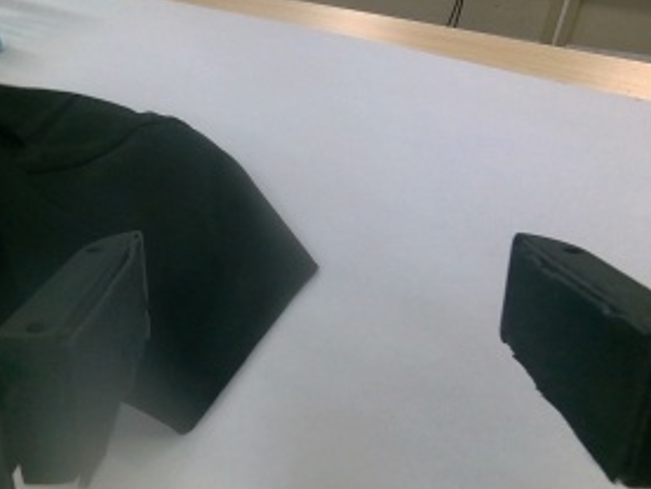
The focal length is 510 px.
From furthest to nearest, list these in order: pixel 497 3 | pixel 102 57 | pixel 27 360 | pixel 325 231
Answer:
pixel 497 3 > pixel 102 57 > pixel 325 231 > pixel 27 360

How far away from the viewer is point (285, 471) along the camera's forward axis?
0.523ft

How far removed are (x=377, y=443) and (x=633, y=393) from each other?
0.348ft

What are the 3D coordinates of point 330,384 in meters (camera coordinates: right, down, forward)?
(0.001, 0.049, 0.181)

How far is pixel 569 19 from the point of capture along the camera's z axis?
1291 millimetres

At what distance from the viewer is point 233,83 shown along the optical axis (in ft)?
1.098

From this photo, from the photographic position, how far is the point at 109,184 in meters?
0.205

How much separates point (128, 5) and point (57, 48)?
94mm

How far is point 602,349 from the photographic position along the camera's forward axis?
77mm

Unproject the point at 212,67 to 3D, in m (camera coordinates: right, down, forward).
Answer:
(-0.080, -0.126, 0.351)

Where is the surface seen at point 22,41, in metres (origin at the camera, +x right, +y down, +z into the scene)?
(-0.249, -0.167, 0.392)

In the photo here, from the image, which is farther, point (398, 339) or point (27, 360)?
point (398, 339)

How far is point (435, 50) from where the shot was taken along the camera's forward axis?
41.5 cm

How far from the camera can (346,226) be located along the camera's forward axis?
237mm

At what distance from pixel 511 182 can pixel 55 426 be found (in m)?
0.240

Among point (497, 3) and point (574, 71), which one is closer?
point (574, 71)

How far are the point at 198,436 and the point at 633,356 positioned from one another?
0.441 ft

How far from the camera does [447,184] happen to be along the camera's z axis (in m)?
0.260

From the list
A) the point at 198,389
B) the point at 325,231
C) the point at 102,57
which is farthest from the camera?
the point at 102,57

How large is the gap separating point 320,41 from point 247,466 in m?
0.314

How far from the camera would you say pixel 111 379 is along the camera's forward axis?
0.074 metres

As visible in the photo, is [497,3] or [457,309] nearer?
[457,309]

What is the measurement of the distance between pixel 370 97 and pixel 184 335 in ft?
0.654
